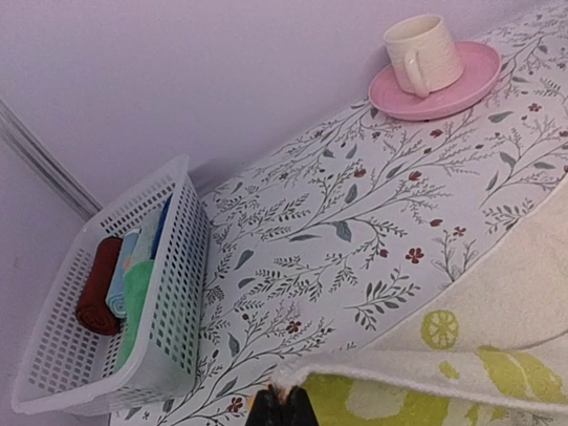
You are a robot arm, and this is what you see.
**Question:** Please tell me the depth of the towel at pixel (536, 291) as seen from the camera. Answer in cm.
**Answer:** 21.3 cm

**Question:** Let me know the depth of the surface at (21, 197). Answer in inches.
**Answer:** 18.9 in

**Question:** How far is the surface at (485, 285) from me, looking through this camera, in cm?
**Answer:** 24.1 cm

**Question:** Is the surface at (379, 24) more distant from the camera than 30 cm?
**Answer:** yes

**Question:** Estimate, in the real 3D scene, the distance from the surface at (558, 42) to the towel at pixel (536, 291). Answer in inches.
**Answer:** 16.2 in

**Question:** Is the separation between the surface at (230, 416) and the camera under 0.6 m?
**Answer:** yes

